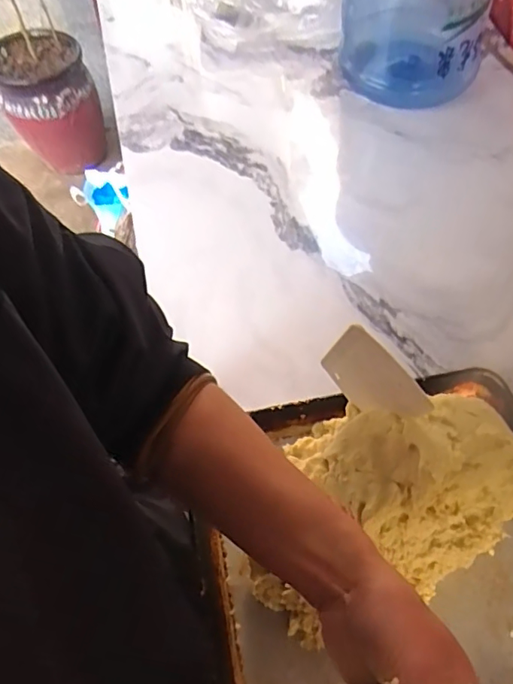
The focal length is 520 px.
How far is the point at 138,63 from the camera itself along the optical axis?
1226mm

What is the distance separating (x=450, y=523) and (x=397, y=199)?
25.64 inches

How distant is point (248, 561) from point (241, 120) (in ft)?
2.776

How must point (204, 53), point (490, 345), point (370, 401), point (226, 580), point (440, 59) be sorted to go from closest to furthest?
point (370, 401), point (226, 580), point (490, 345), point (440, 59), point (204, 53)

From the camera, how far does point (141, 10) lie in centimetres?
147.1

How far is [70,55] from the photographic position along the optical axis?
2.168 meters

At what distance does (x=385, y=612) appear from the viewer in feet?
0.816

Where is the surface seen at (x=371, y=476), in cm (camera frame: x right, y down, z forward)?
(10.1, 11.8, 41.8)

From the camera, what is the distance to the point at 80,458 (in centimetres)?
22.8

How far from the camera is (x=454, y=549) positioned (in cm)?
41.8

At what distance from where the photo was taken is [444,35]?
0.976 metres

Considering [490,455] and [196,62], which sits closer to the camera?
[490,455]

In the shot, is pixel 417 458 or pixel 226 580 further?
pixel 226 580

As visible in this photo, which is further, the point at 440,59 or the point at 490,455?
the point at 440,59

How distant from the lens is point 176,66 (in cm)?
119.5

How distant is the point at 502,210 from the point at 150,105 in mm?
687

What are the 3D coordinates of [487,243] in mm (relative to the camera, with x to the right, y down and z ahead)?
(372, -146, 823)

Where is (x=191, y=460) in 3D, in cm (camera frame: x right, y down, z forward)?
(-3.9, 8.0, 33.0)

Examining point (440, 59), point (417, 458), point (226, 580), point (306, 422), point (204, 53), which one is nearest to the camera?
point (417, 458)

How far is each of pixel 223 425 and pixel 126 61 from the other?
3.575ft

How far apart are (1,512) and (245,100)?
1094mm

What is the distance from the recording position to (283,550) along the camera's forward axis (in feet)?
0.977

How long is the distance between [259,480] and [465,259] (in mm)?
627
